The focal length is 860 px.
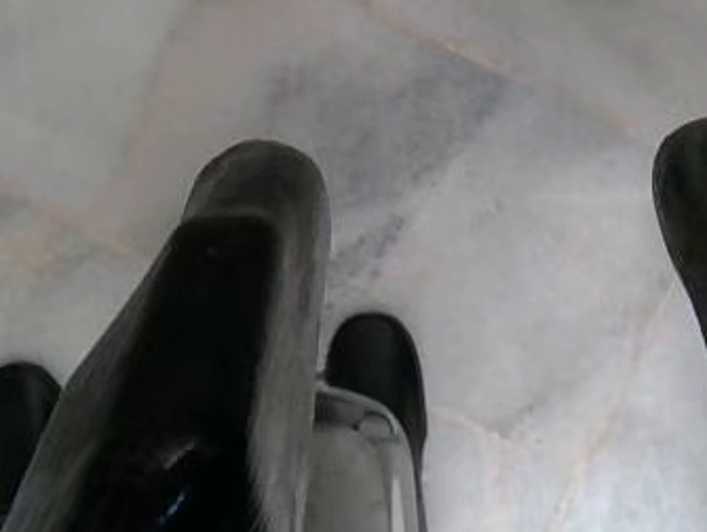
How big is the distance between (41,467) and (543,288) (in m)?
0.60

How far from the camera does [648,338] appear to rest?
24.98 inches

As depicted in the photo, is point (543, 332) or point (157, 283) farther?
point (543, 332)

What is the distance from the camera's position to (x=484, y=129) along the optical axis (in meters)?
0.64

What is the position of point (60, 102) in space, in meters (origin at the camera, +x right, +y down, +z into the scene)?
(-0.231, -0.130, 0.668)

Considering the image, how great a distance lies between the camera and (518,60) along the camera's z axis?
639 mm

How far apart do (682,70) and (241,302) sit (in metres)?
0.64

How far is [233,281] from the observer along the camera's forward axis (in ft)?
0.22

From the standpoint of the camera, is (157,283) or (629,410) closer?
(157,283)

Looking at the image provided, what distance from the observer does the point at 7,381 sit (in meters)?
0.66

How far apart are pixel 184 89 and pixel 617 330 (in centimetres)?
38.1

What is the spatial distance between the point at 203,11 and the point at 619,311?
1.302ft

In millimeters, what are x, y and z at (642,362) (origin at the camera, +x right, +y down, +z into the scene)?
(218, 72, 635)

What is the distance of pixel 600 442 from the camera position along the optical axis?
0.64 metres

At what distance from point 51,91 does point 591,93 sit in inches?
16.66

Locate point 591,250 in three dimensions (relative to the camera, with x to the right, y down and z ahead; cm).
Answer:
(18.2, -1.3, 63.7)

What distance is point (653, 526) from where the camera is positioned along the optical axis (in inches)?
25.07

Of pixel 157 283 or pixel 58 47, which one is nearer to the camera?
pixel 157 283

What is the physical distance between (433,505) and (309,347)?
59.4cm

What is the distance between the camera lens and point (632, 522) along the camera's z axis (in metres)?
0.64

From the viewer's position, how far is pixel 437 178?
0.65 m
